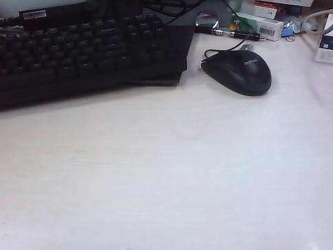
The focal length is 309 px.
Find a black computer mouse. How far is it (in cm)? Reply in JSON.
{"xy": [236, 72], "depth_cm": 38.9}
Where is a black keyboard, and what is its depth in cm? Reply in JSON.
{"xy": [58, 56], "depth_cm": 40.4}
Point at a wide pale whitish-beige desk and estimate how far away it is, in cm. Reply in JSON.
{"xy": [167, 179], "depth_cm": 28.6}
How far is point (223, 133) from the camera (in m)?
0.338
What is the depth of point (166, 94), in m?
0.406
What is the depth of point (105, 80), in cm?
39.4
